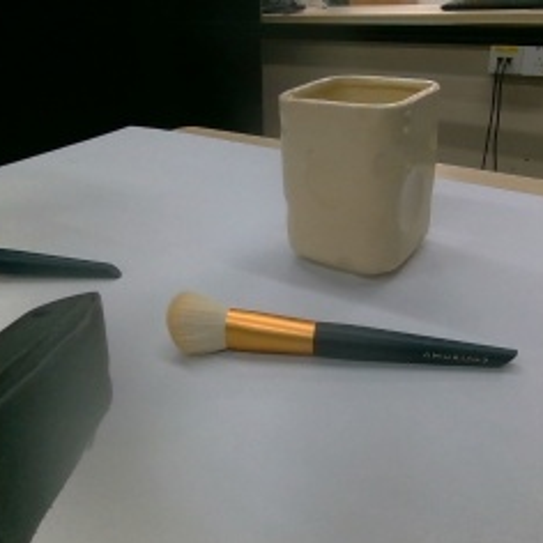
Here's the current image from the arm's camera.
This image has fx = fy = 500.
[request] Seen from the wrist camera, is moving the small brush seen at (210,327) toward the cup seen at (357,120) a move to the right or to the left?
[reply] right
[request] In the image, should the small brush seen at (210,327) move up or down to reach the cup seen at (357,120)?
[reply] up
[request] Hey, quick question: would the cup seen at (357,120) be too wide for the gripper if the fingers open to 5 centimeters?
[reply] Yes
